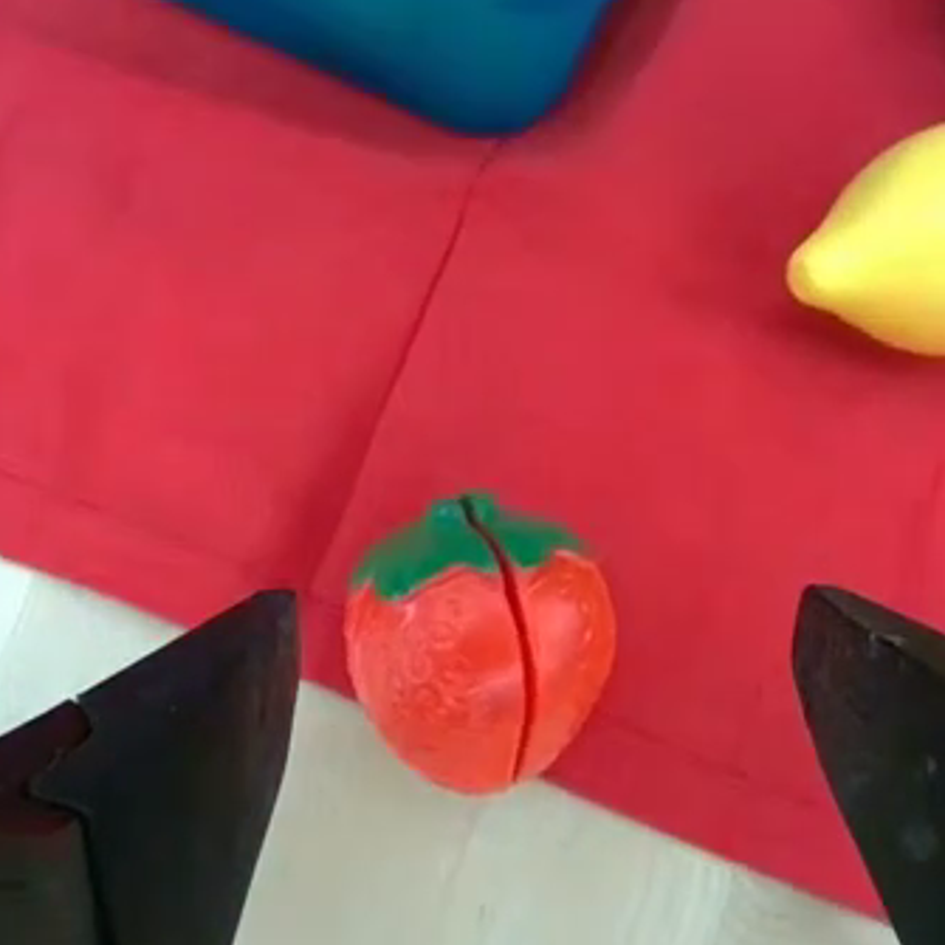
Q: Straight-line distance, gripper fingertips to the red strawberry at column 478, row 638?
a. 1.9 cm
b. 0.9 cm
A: a
